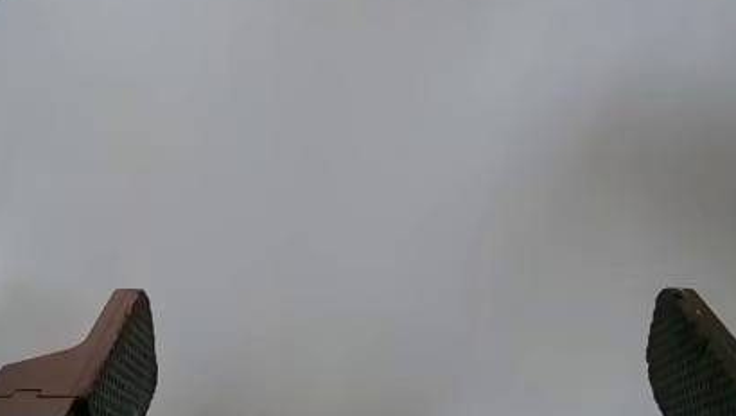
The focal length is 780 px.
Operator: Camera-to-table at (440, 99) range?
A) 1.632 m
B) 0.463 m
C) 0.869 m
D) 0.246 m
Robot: B
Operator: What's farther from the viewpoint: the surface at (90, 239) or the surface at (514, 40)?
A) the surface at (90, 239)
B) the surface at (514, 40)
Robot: B
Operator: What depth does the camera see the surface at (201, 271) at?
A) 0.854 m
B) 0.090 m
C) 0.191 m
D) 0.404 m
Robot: D
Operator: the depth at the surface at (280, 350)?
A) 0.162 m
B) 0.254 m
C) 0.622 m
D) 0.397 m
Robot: D
